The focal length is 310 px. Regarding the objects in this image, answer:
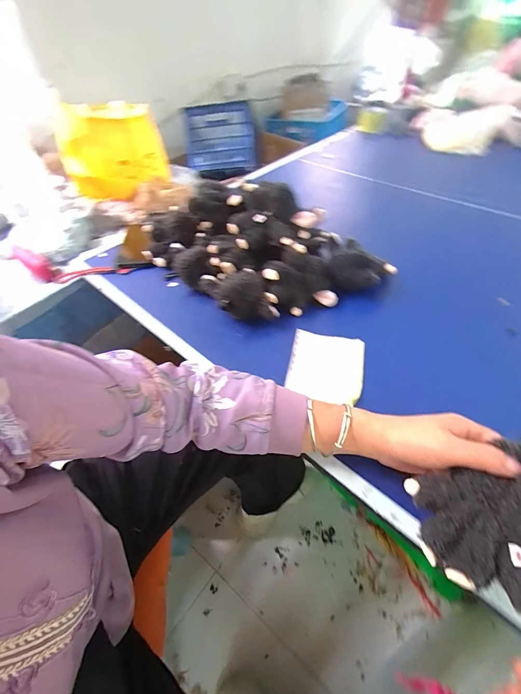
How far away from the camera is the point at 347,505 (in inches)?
32.13

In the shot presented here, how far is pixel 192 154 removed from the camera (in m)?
1.477

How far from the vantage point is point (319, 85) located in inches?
75.31

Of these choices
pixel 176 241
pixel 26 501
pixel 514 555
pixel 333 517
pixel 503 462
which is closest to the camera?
pixel 26 501

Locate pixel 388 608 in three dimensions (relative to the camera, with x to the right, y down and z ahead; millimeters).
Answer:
(282, 575, 691)

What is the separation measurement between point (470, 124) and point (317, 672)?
59.53 inches

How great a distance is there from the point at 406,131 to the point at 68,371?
129.6 cm

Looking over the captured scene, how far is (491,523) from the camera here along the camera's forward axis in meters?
0.257

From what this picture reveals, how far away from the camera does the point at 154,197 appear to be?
31.46 inches

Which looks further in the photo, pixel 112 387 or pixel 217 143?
pixel 217 143

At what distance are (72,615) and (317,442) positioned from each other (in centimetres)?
26.0

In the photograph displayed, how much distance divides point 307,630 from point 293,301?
0.706m

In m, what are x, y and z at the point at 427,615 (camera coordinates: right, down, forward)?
(0.362, 0.581, 0.679)

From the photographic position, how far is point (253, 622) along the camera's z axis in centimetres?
68.8

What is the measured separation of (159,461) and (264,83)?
7.761 ft

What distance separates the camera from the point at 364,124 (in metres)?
1.125

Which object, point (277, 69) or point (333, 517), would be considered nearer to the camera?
point (333, 517)

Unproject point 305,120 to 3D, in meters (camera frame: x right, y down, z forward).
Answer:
(0.269, -1.359, 1.885)

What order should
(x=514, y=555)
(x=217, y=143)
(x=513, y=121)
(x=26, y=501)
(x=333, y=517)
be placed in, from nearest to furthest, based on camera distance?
(x=26, y=501) < (x=514, y=555) < (x=333, y=517) < (x=513, y=121) < (x=217, y=143)

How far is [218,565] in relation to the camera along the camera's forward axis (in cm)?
75.7

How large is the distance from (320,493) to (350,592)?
0.691 feet

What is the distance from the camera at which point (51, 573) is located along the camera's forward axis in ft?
0.780

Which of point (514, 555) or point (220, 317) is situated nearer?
point (514, 555)
